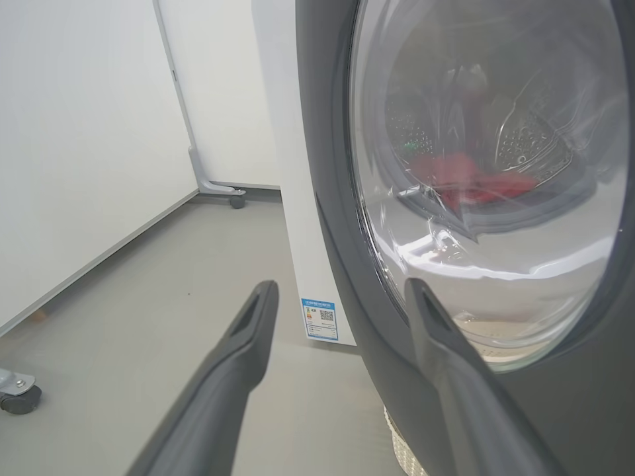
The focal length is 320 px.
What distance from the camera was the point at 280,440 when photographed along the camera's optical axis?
0.457 m

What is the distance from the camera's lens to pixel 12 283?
62.5cm

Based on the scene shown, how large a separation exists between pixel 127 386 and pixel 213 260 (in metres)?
0.320

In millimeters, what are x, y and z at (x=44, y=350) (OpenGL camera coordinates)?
(-461, -191, -545)

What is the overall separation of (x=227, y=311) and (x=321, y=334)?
0.197 meters

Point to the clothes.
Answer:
(474, 181)

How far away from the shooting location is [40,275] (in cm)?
66.2

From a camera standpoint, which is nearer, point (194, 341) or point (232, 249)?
point (194, 341)

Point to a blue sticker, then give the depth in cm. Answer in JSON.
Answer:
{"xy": [318, 318], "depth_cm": 57.5}

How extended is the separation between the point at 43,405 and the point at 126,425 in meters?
0.133

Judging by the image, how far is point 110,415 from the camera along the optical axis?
469mm

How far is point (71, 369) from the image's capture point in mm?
522

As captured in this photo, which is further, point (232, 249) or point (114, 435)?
point (232, 249)

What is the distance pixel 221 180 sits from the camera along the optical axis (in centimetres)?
107.8

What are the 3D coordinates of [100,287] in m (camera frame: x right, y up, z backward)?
(-0.442, -0.102, -0.671)

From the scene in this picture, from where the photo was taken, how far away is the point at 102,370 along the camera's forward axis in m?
0.525

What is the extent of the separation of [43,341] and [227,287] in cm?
32.5

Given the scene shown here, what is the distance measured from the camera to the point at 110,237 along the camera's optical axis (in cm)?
80.6
